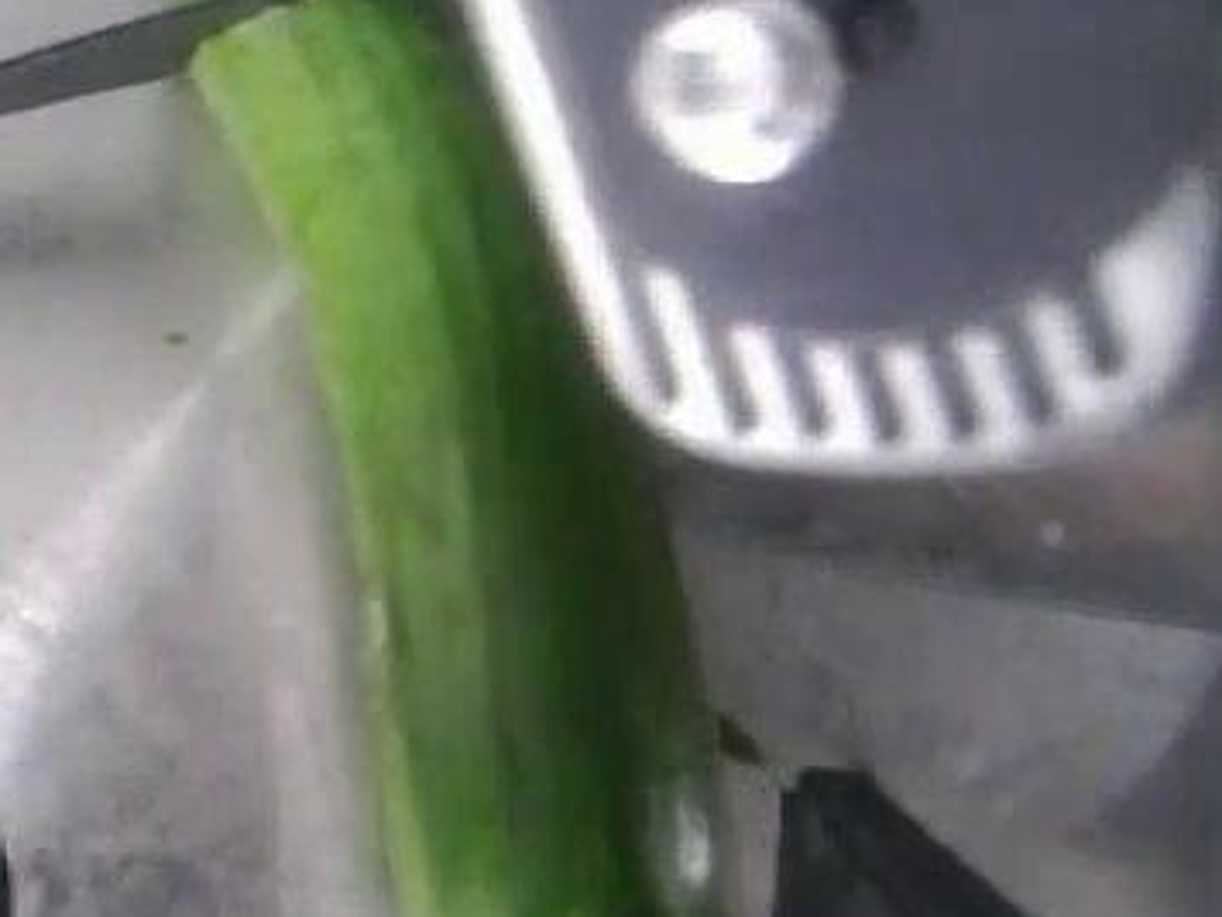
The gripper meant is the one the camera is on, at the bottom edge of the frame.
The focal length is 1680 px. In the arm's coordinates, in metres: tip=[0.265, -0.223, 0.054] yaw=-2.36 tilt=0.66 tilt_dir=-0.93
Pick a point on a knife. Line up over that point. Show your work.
Knife: pixel (22, 80)
Spot straight below the gripper: (363, 903)
Gap right in the image: about -0.034 m
Gap up in the image: about 0.077 m
Image right, in the arm's axes = (cos(yaw), sin(yaw)) = (cos(-2.36), sin(-2.36)) = (-0.710, -0.704)
Image up, in the arm's axes = (-sin(yaw), cos(yaw)) = (0.704, -0.710)
Move = gap right * image right + gap up * image up = -0.034 * (-0.710, -0.704) + 0.077 * (0.704, -0.710) = (0.078, -0.031) m
Goal = tip + move = (0.265, -0.223) + (0.078, -0.031) = (0.343, -0.254) m
Distance to move = sqrt(0.078^2 + (-0.031)^2) = 0.084 m
Lined up before moving (within 0.02 m)? 0.084 >= 0.02, so no
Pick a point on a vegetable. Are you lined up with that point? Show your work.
Vegetable: pixel (485, 589)
Spot straight below the gripper: (363, 903)
Gap right in the image: about 0.006 m
Gap up in the image: about 0.021 m
Image right, in the arm's axes = (cos(yaw), sin(yaw)) = (cos(-2.36), sin(-2.36)) = (-0.710, -0.704)
Image up, in the arm's axes = (-sin(yaw), cos(yaw)) = (0.704, -0.710)
Move = gap right * image right + gap up * image up = 0.006 * (-0.710, -0.704) + 0.021 * (0.704, -0.710) = (0.011, -0.019) m
Goal = tip + move = (0.265, -0.223) + (0.011, -0.019) = (0.276, -0.242) m
Distance to move = sqrt(0.011^2 + (-0.019)^2) = 0.022 m
Lined up (within 0.02 m)? 0.022 >= 0.02, so no
